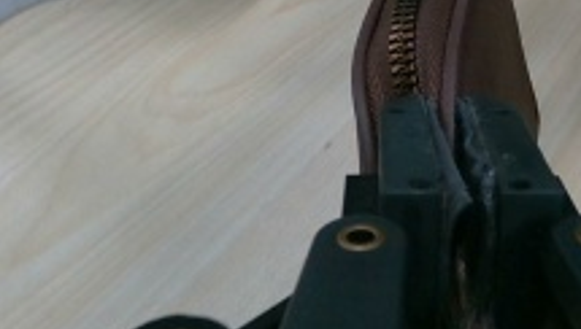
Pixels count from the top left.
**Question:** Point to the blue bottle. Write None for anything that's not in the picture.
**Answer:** None

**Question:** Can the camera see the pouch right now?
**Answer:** yes

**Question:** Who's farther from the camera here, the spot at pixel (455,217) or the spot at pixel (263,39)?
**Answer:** the spot at pixel (263,39)

